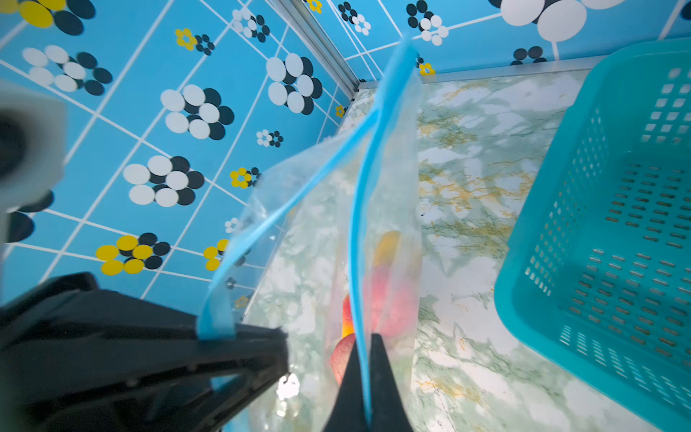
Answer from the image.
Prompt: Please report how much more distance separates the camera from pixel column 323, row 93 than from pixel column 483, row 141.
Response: 260 mm.

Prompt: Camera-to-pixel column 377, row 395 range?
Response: 64 mm.

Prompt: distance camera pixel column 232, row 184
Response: 543 mm.

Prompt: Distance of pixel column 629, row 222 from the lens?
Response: 253 mm.

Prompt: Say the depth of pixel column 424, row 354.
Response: 311 mm.

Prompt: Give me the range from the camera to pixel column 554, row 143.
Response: 226 mm.

